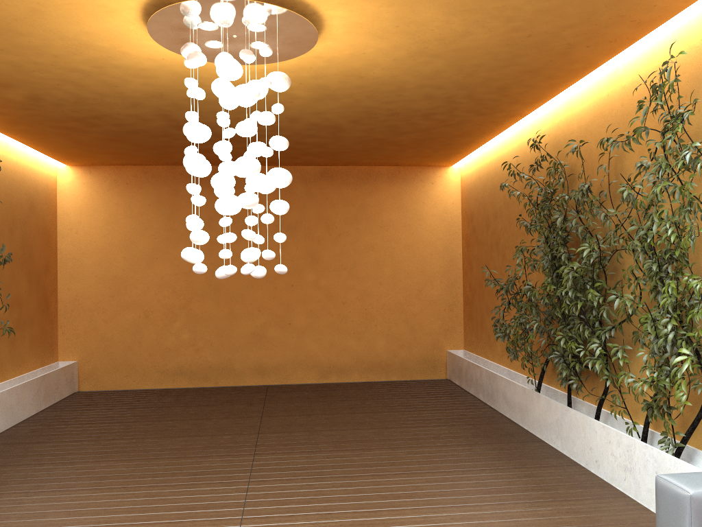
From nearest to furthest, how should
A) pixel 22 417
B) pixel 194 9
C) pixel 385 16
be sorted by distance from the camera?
pixel 194 9, pixel 385 16, pixel 22 417

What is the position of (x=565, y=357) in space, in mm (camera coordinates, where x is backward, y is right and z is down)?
(-4697, 1661, 728)

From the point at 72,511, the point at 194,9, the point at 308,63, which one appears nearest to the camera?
the point at 194,9

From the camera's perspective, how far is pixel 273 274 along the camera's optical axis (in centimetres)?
835

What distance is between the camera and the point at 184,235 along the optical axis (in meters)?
8.24

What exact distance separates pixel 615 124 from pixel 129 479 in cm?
445

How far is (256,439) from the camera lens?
550 centimetres

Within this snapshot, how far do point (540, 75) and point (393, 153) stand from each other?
3078mm

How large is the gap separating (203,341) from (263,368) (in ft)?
2.91

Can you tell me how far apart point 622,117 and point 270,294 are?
17.0ft

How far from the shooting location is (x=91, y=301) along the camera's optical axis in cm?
810

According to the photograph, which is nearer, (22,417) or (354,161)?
(22,417)

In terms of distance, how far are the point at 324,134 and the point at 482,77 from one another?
225cm

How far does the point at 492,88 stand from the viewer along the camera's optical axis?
5.00 metres

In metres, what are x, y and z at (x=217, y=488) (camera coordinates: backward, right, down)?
(-4.23, -0.93, 1.57)

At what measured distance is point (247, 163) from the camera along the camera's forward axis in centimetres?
330

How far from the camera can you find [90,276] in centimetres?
810

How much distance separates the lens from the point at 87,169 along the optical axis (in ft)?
26.7

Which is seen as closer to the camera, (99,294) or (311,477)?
(311,477)

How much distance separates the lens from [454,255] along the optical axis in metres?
8.61

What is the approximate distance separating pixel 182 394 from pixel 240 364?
0.93 metres

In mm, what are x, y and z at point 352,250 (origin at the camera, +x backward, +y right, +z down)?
(-8467, 24, -186)

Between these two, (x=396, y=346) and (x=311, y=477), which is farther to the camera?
(x=396, y=346)
